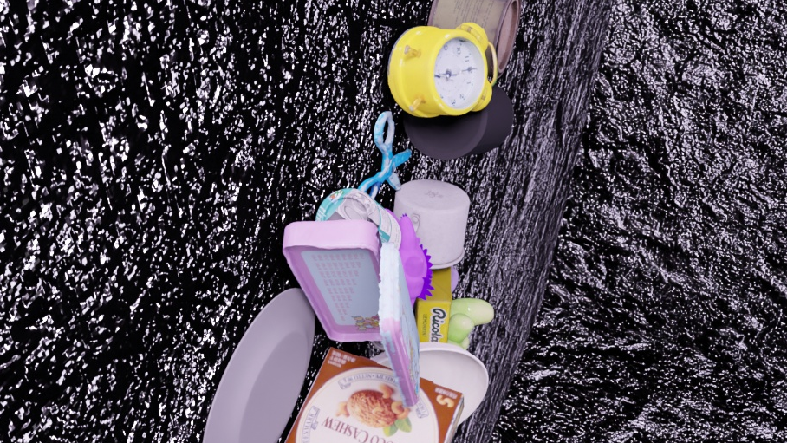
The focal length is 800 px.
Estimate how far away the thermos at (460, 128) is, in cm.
87.3
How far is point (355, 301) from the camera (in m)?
0.611
